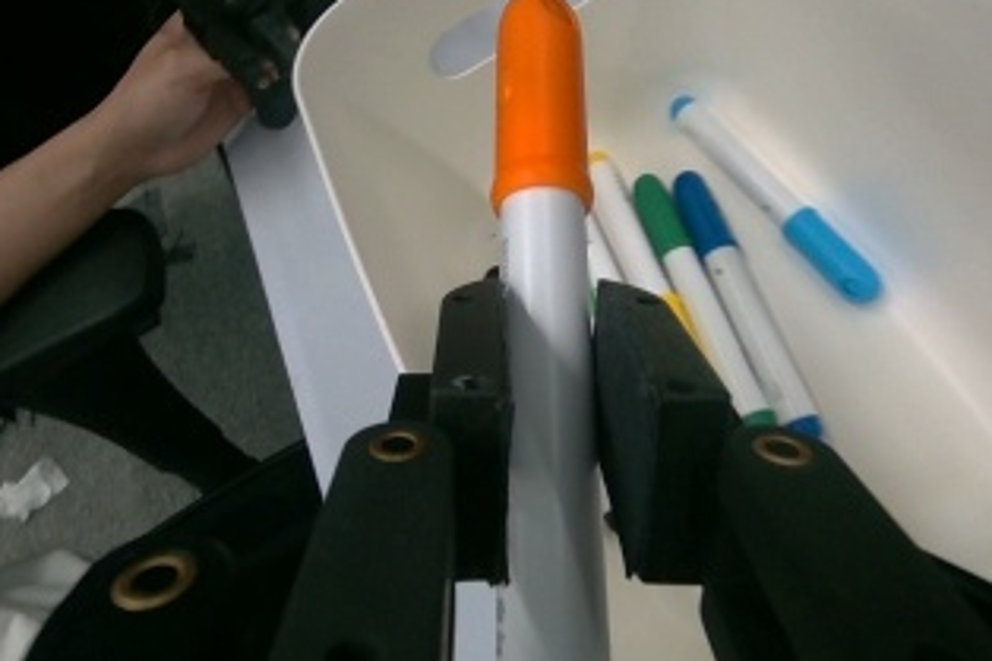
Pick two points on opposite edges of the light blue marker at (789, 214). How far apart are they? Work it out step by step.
True size ≈ 13.2 cm
Opposite edges: (676, 101), (874, 300)
Apparent size = √((874 - 676)² + (300 - 101)²) = 281 px
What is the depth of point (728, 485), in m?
0.067
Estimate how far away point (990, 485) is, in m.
0.246
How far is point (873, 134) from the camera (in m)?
0.264
